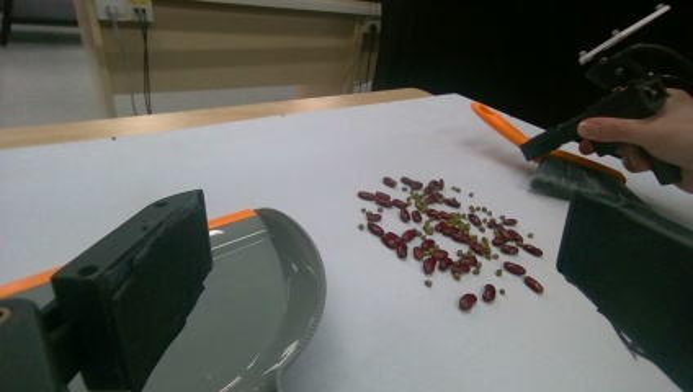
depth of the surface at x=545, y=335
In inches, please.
8.9

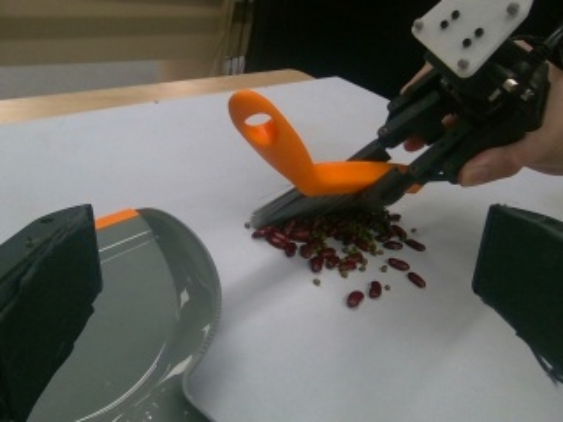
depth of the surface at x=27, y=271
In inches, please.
2.4

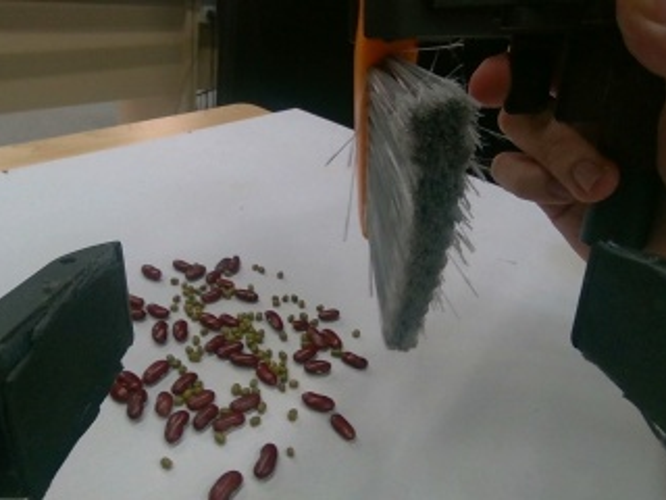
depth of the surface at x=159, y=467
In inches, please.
7.5

